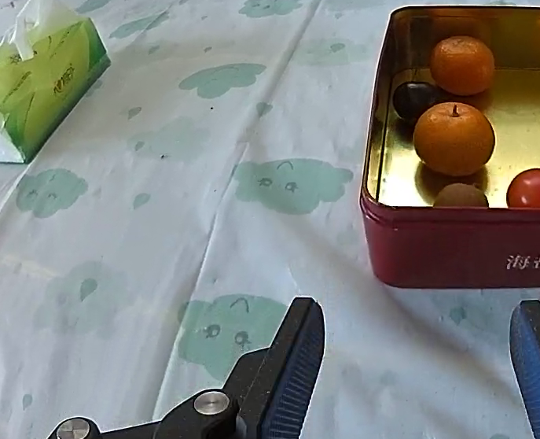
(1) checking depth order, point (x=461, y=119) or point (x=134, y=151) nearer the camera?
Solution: point (x=461, y=119)
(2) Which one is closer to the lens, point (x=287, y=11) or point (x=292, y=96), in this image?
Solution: point (x=292, y=96)
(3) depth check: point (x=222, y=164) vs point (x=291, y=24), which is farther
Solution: point (x=291, y=24)
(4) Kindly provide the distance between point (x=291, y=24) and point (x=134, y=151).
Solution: 18.0 centimeters
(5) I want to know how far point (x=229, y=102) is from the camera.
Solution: 33.6 centimeters
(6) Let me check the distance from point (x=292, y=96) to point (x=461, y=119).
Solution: 13.4 centimeters
